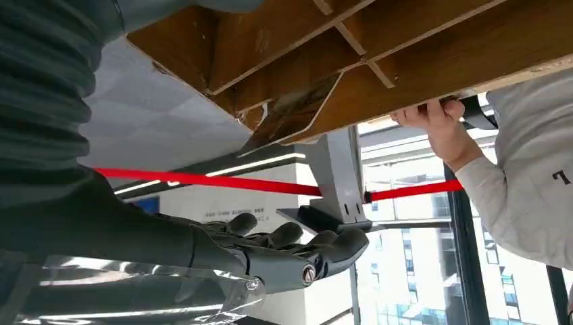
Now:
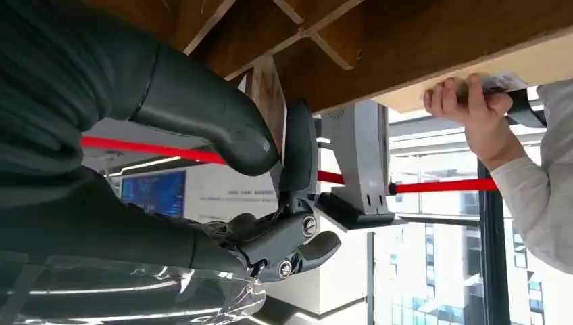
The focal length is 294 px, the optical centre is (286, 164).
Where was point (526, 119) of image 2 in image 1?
[481, 123]
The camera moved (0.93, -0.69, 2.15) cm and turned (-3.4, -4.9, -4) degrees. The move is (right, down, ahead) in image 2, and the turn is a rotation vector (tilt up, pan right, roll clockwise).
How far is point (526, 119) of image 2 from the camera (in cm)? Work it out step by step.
Match in image 1: (481, 123)
Lens distortion: small
Without the rotation = (481, 123) rotated by (3.4, 4.9, 4) degrees = (525, 117)
Shift in y = 117 - 119 = -2 px, too small to triangulate
Estimated depth ~ 83.8 cm
